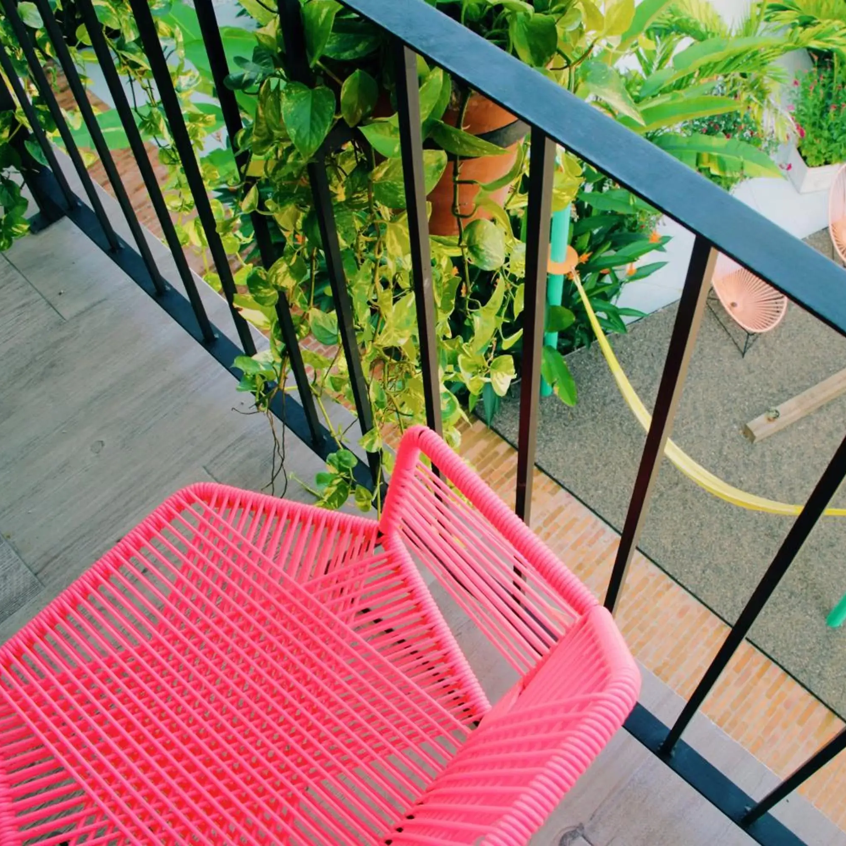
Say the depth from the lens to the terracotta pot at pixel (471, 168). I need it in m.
Roughly 2.10 metres.

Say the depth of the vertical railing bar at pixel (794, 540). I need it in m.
Roughly 1.73 metres.

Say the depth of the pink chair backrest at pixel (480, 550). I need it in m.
Roughly 1.86 metres.

